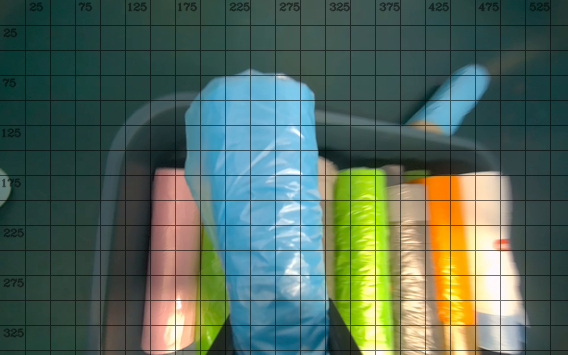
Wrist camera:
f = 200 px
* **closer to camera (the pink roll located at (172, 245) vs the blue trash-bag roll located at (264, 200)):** the blue trash-bag roll
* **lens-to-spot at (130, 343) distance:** 13.6 centimeters
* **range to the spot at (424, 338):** 14.9 centimeters
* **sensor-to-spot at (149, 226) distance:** 15.9 centimeters
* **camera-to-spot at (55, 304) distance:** 15.9 centimeters
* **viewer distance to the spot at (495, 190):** 18.2 centimeters
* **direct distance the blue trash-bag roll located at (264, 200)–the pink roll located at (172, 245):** 12.2 centimeters
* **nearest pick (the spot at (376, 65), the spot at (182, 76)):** the spot at (182, 76)
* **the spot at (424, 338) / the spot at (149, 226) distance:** 22.8 centimeters
